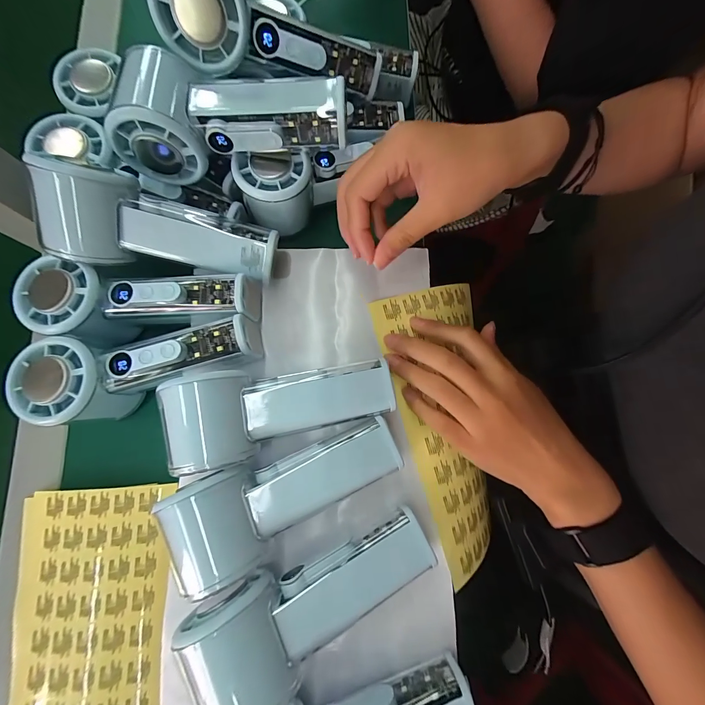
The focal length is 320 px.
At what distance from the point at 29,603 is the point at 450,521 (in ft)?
1.014

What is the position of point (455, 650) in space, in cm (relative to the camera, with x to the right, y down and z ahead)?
(6.9, 19.9, 21.1)

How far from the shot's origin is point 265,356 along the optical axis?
254 mm

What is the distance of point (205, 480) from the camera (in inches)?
7.33

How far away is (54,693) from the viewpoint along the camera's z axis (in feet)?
0.699

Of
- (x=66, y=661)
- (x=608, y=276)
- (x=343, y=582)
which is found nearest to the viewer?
(x=343, y=582)

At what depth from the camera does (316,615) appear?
18.8 cm

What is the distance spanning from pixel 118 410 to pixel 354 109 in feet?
1.014

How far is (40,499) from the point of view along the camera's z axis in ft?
0.783

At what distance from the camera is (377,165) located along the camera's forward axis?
193mm

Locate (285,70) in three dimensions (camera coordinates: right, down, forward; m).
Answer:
(-0.050, -0.212, 0.237)

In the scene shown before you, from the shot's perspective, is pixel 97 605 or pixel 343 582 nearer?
pixel 343 582

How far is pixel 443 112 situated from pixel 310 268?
41.2 cm

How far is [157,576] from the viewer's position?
23.1cm

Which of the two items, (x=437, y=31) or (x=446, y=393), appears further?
(x=437, y=31)

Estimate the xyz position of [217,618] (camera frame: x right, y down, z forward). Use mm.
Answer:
(-72, 143, 170)

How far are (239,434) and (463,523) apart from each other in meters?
0.177

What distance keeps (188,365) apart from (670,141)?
401 mm

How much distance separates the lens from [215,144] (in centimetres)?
21.5

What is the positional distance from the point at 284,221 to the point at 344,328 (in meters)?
0.107

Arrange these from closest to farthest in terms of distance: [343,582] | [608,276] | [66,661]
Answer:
[343,582] → [66,661] → [608,276]

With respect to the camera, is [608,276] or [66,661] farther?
[608,276]

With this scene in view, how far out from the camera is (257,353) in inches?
9.94
